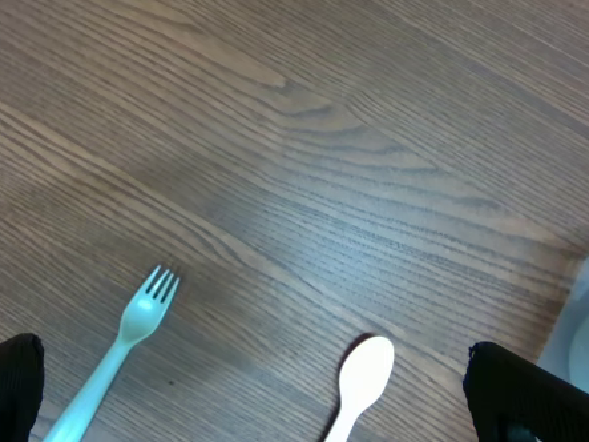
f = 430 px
When the spoon located at x=367, y=366 is moved to the fork located at x=148, y=304, does it go right or left in the photo?
Answer:
left
Moving forward 10 in, would the gripper's fingertips go farther than the spoon located at x=367, y=366? Answer yes or no.
Answer:
Yes.
Along the gripper's pointing axis, does a displacement of 3.8 in bring the fingertips beyond the plane level with the fork located at x=148, y=304? Answer yes or no.
Answer:
No.
